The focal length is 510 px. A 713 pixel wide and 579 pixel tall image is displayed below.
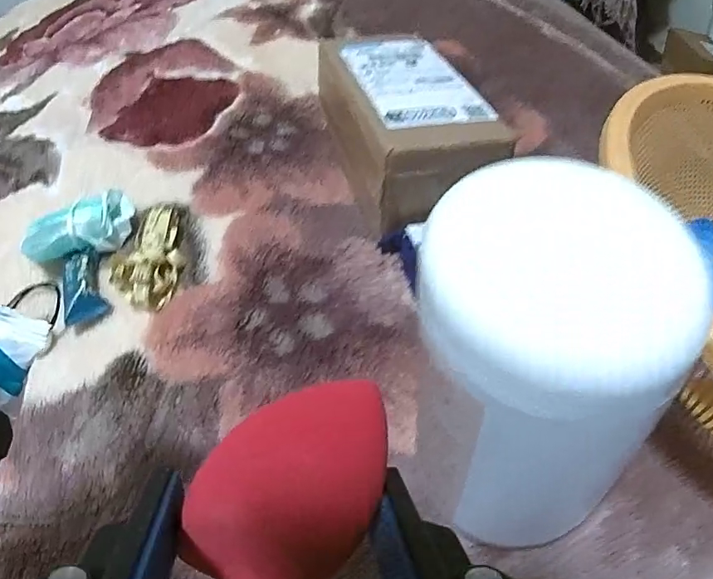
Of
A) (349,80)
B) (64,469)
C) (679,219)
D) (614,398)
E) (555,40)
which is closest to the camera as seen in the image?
(614,398)

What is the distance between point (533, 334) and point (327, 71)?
1.042 feet

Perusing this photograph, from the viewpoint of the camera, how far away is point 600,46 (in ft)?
1.532

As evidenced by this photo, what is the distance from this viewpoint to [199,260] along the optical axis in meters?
0.330

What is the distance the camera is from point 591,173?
0.166 m

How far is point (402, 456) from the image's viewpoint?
24.5cm

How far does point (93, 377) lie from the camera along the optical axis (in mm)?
285

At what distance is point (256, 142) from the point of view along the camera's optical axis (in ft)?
1.342

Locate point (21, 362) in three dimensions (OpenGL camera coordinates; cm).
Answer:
(-10.3, -2.0, -13.2)

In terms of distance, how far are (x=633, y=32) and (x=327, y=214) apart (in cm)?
140.6

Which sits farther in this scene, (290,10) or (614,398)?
(290,10)

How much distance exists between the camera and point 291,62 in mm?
485

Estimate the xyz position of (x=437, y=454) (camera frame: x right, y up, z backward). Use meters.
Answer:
(0.033, -0.062, -0.188)

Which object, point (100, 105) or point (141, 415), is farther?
point (100, 105)

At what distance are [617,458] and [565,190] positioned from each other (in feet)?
0.296

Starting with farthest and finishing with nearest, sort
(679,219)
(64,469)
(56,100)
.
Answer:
(56,100)
(64,469)
(679,219)

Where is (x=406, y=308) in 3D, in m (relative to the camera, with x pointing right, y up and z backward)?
(0.030, -0.011, -0.305)

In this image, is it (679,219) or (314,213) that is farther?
(314,213)

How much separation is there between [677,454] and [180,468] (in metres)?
0.274

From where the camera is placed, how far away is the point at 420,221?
1.063 feet

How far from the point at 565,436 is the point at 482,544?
0.106 meters

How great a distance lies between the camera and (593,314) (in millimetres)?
126

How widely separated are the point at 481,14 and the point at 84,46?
21.38 inches
